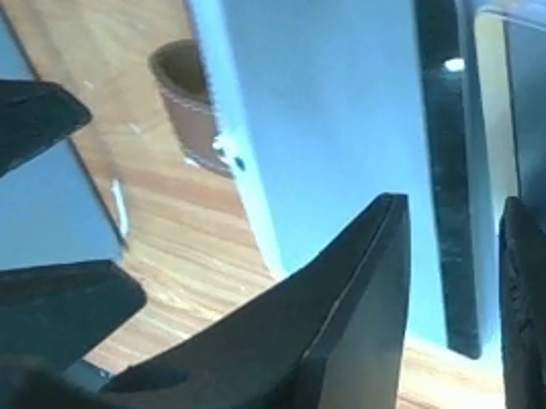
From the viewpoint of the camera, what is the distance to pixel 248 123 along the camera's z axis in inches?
7.56

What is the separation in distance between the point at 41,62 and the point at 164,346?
5.05 inches

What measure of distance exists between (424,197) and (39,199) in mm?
176

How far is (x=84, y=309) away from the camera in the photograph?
0.538ft

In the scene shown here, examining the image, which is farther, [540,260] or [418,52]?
[418,52]

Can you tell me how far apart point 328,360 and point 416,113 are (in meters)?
0.076

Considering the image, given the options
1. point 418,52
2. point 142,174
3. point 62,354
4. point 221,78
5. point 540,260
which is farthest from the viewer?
point 142,174

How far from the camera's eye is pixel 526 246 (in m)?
0.114

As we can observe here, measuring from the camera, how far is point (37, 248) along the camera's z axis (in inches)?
12.11

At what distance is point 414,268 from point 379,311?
60 millimetres

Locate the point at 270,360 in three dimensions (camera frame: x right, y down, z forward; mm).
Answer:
(0, 14, 84)

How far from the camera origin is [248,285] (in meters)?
0.280

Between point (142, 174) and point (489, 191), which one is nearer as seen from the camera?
point (489, 191)

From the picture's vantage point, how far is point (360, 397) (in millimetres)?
103

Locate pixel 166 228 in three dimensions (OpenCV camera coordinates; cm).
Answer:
(-3.2, 0.7, 30.2)

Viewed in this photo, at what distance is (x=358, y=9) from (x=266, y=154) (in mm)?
53

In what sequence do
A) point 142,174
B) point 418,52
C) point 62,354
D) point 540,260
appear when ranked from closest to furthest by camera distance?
point 540,260 → point 418,52 → point 62,354 → point 142,174

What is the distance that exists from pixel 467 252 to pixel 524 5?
5.5cm

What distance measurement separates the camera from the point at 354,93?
0.160m

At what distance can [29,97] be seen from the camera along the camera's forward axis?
7.45 inches

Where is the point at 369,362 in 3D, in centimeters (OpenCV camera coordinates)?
(1.2, 1.9, 10.7)

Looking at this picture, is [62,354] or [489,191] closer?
[489,191]

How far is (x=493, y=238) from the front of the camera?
0.154 m
